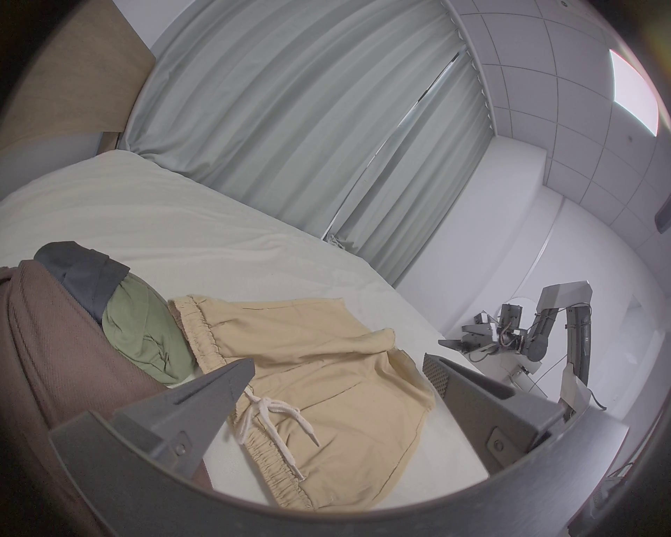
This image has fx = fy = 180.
> Which of the two, the spot at (402, 259) or the spot at (329, 238), is further from the camera?
Options: the spot at (402, 259) | the spot at (329, 238)
the spot at (402, 259)
> What is the depth value of the spot at (441, 193)?
Options: 1.74 m | 2.53 m
1.74 m
> Which sits closer to the camera, the spot at (304, 135) or the spot at (457, 166), in this frame?
Options: the spot at (457, 166) | the spot at (304, 135)
the spot at (304, 135)
> Length of the straight line joining the spot at (188, 326) and the spot at (441, 193)?
Options: 0.30 m | 0.59 m | 1.16 m | 2.26 m
2.26 m
> What depth would a depth sensor at the camera report for the spot at (291, 236)?
Options: 1.58 m | 0.93 m
0.93 m
